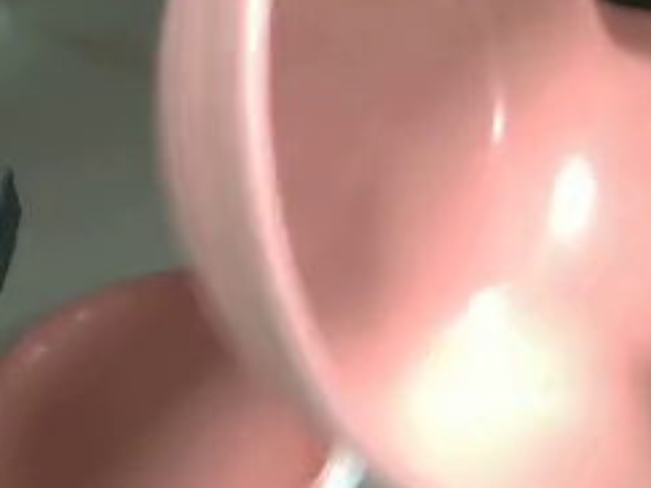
(1) I want to know how far the bowl at 515,154 is from the camera. Measure in cm. Round it.
Solution: 22 cm
(2) camera-to-spot at pixel 119,382 minus camera-to-spot at pixel 459,352, in cm? Round it.
Solution: 19 cm
(3) How far is it from the spot at pixel 459,352 over to the pink plate at 121,475, in cm? Round it.
Solution: 21 cm
(4) Would you say the pink plate at 121,475 lies more than 79 cm from where the camera is?
Solution: no
(5) When you look at this photo, can you tell me which of the two, the spot at pixel 129,486 or the spot at pixel 146,223, is positioned farther away from the camera that took it?
Solution: the spot at pixel 146,223
(6) Seen from the camera, which is farther off, the spot at pixel 164,331 or the spot at pixel 617,462?
Solution: the spot at pixel 164,331
(7) How far off is the spot at pixel 472,178 from whoever took this picture, in cm? Round it.
Solution: 22 cm
(8) If you stretched a string from the spot at pixel 146,223 straight to the bowl at 515,154, how long would it be, in cm? Round it.
Solution: 36 cm
